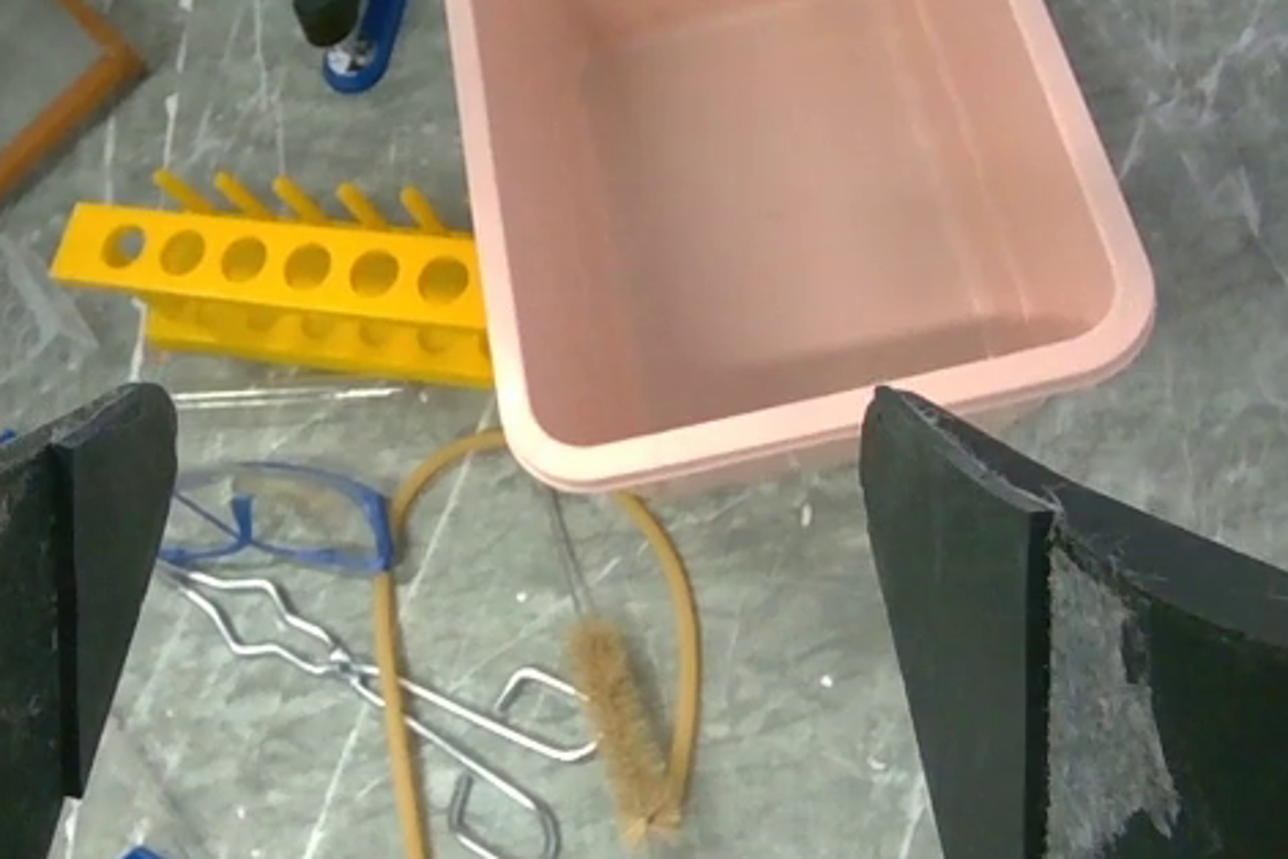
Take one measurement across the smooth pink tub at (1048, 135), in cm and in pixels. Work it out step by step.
Actual size ≈ 21.5 cm
Edges: (470, 204), (1055, 30)
Apparent size = √((1055 - 470)² + (204 - 30)²) = 610 px
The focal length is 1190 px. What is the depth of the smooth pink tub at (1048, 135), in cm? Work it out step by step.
Distance = focal length × actual size / apparent size = 1190 × 21.5 / 610 = 41.9 cm
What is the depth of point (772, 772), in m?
0.471
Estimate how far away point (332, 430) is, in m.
0.580
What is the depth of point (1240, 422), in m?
0.480
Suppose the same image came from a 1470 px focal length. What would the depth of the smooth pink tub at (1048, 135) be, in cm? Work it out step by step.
Distance = focal length × actual size / apparent size = 1470 × 21.5 / 610 = 51.8 cm
